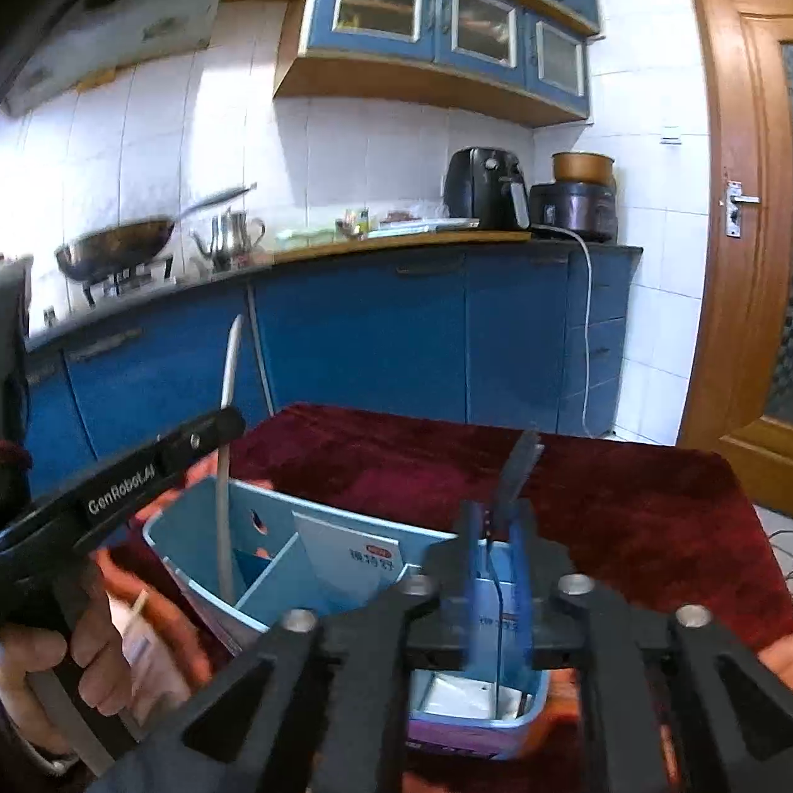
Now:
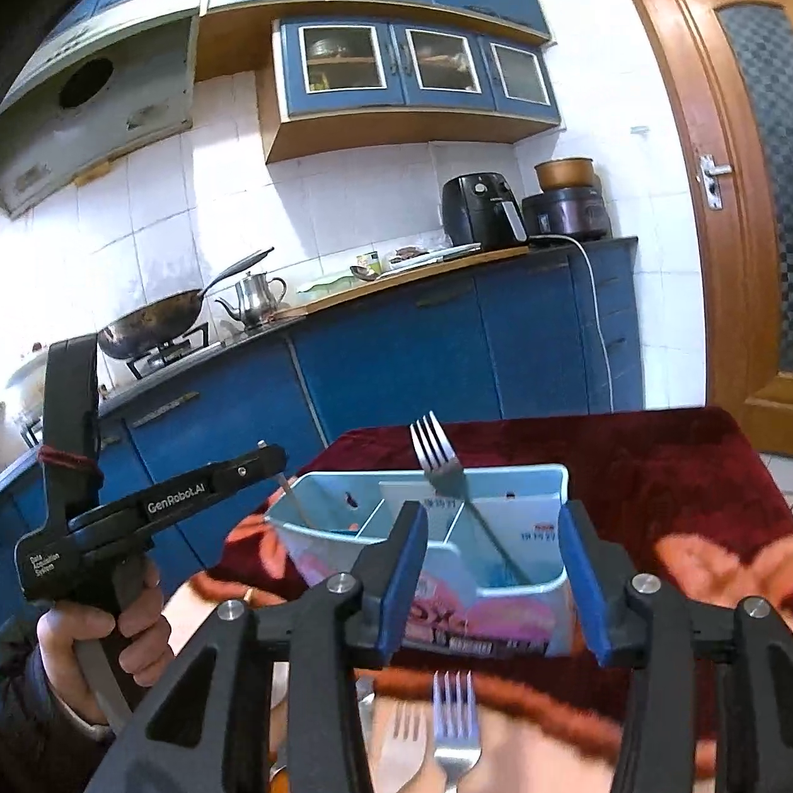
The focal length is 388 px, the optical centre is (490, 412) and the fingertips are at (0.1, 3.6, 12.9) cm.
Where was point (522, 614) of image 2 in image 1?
[467, 736]
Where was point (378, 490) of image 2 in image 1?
[291, 520]
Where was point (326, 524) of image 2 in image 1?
[227, 543]
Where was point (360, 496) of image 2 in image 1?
[269, 520]
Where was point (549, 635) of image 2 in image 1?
[499, 750]
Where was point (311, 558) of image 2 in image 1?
[191, 598]
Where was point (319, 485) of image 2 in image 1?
[219, 494]
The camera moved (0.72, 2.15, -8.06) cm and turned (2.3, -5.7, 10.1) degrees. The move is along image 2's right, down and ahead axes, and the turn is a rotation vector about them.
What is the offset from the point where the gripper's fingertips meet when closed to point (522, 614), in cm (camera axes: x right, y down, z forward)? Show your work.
Same point in image 1: (467, 736)
Lens distortion: too large to triangulate
Depth: about 19.0 cm
Right of the camera: about 1.7 cm
Down from the camera: about 11.0 cm
From the fingertips = (right, down, depth) - fingertips = (1.7, 11.0, 19.0) - (0.1, 3.6, 12.9) = (1.6, 7.4, 6.1) cm
Between the fingers? no
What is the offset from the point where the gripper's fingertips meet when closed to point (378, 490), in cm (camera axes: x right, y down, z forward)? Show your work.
Same point in image 1: (291, 520)
Lens distortion: too large to triangulate
Depth: about 25.4 cm
Right of the camera: about -7.7 cm
Down from the camera: about 5.3 cm
From the fingertips = (right, down, depth) - fingertips = (-7.7, 5.3, 25.4) - (0.1, 3.6, 12.9) = (-7.8, 1.7, 12.5) cm
Between the fingers? no
